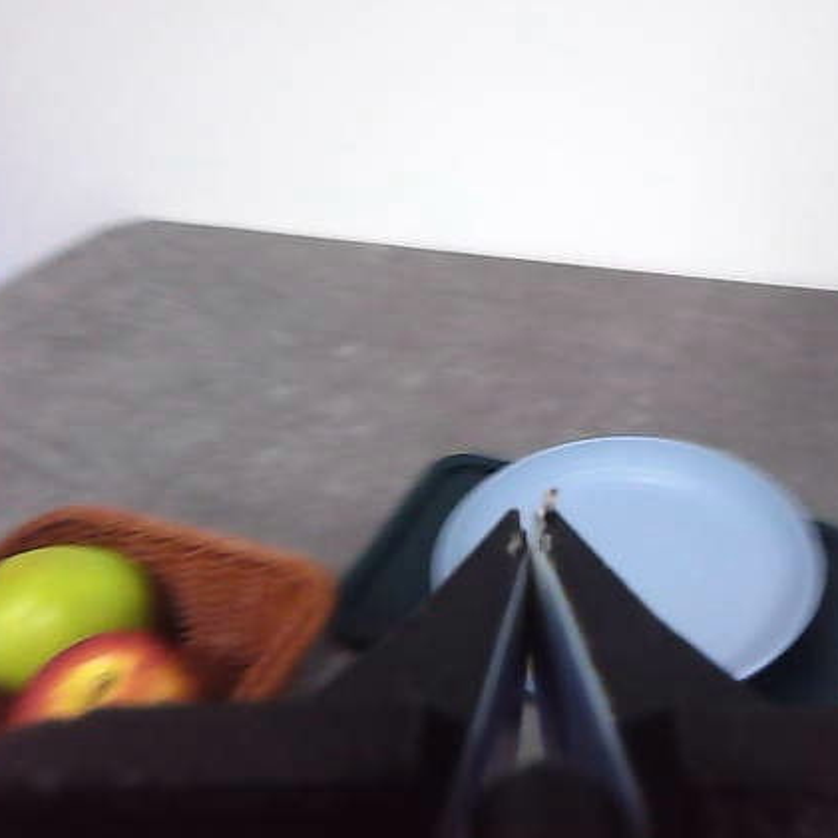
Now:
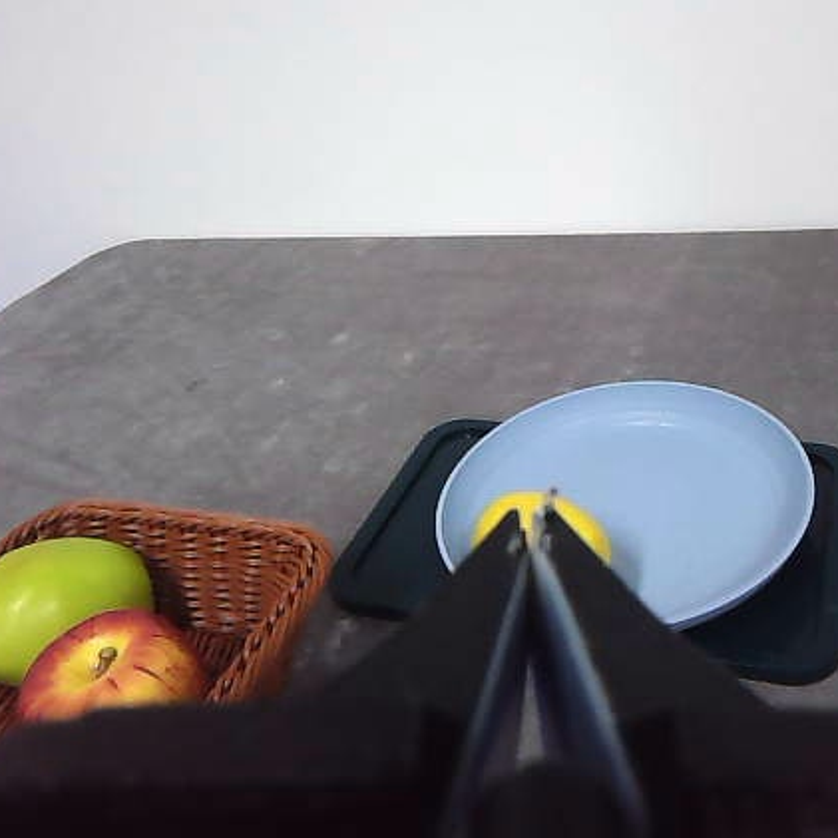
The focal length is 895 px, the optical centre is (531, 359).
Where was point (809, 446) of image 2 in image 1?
[815, 526]
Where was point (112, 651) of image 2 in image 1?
[111, 677]
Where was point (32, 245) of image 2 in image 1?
[39, 213]
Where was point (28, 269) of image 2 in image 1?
[33, 236]
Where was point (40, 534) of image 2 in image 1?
[39, 538]
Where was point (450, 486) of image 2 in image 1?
[453, 526]
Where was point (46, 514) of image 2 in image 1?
[46, 517]
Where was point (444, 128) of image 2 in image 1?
[472, 148]
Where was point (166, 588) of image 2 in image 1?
[161, 605]
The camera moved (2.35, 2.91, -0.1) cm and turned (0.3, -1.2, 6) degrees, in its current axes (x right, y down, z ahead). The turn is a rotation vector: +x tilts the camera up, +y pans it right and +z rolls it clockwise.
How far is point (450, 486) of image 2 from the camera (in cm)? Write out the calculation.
Same point in image 1: (453, 526)
Lens distortion: small
With the camera's turn undone = (453, 526) rotated by (-0.3, 1.2, -6) degrees = (490, 537)
Shift in y = 537 - 486 = 51 px
Pixels from centre = 537 - 359 = 178 px
Depth = (focal length * move down - pixels from centre * move ahead) / shift = (895 * 2.91 - 178 * (-0.1)) / 51 = (2604.45 - (-17.8)) / 51 = 2622.25 / 51 = 51.4 cm
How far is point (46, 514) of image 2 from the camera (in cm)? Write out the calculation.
Same point in image 1: (46, 517)
Lens distortion: small
With the camera's turn undone = (46, 517) rotated by (-0.3, 1.2, -6) degrees = (89, 568)
Shift in y = 568 - 514 = 54 px
Pixels from centre = 568 - 359 = 209 px
Depth = (focal length * move down - pixels from centre * move ahead) / shift = (895 * 2.91 - 209 * (-0.1)) / 54 = (2604.45 - (-20.9)) / 54 = 2625.35 / 54 = 48.6 cm
